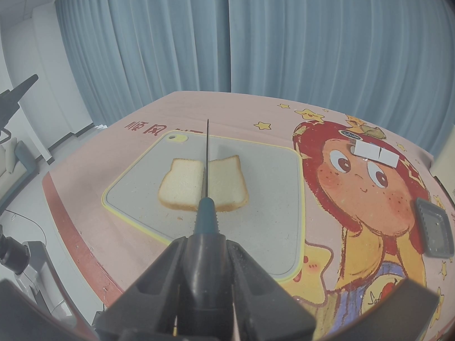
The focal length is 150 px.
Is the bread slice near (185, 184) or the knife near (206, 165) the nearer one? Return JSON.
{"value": "bread slice"}
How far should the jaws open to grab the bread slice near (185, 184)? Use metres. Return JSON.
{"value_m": 0.051}
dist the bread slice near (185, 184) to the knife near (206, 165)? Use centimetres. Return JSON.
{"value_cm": 4.5}
